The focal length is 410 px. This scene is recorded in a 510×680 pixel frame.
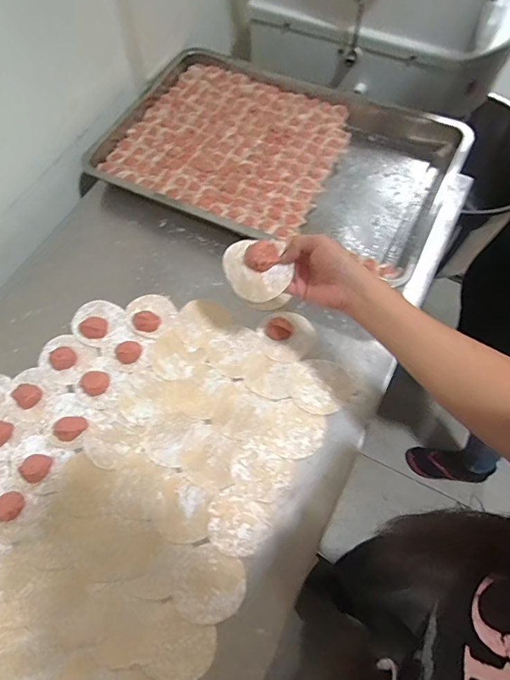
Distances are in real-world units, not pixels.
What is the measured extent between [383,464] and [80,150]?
1.156 metres

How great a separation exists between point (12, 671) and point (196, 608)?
0.672 feet

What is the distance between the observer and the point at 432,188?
2.426 ft

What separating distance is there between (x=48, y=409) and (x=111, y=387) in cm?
8.9

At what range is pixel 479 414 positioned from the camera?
37.8 centimetres

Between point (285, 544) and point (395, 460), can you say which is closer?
point (285, 544)

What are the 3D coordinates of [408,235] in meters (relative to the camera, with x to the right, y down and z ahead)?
(0.250, -0.168, 0.689)

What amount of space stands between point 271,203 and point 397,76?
428 millimetres

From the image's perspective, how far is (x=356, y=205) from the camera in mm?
724

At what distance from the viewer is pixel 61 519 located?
48.5cm

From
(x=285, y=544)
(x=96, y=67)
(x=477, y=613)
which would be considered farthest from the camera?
(x=96, y=67)

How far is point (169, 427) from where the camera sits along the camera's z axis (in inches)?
21.34

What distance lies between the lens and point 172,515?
0.493 metres

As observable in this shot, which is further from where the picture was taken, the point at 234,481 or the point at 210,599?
the point at 234,481

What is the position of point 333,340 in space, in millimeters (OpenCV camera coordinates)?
(116, 3, 610)

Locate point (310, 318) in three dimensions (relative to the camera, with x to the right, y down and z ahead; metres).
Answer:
(0.082, -0.030, 0.620)

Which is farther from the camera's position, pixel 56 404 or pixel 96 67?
pixel 96 67

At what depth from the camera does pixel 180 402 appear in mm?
558

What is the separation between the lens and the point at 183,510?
49.5cm

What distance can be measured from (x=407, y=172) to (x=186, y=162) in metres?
0.391

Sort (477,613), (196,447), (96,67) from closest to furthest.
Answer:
(477,613) → (196,447) → (96,67)

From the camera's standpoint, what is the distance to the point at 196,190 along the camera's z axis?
0.703m

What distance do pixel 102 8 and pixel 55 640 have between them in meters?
0.903
